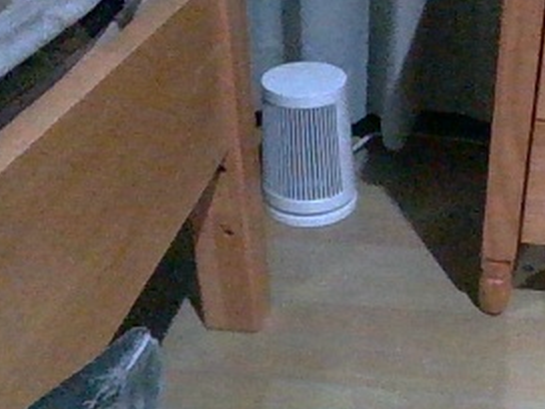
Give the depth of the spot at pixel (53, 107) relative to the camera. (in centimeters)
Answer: Estimated at 45.6 centimeters.
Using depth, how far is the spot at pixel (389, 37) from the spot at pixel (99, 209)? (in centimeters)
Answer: My estimate is 62.5 centimeters.
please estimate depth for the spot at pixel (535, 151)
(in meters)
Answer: It's 0.763 meters away.
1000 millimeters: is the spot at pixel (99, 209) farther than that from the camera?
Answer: no
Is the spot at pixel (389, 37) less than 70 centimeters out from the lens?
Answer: no
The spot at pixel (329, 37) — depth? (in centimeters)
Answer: It's roughly 101.0 centimeters from the lens.
